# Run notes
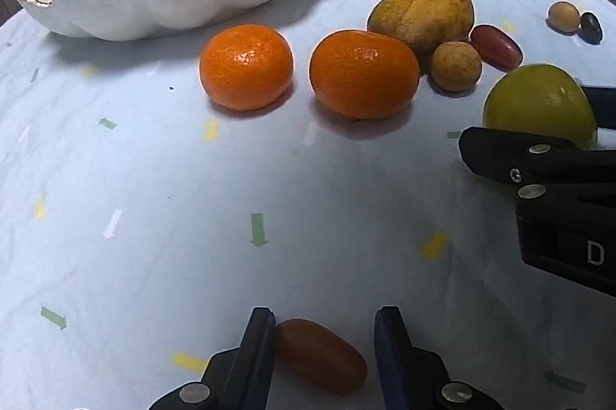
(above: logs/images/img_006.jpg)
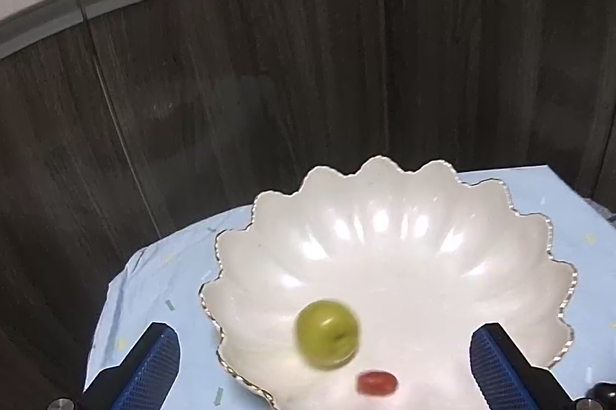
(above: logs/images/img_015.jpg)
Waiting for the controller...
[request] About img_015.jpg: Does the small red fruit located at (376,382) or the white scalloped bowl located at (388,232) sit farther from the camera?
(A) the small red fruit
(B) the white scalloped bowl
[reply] B
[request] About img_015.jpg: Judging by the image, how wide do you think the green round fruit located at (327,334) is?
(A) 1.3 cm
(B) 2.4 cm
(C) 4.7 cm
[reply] C
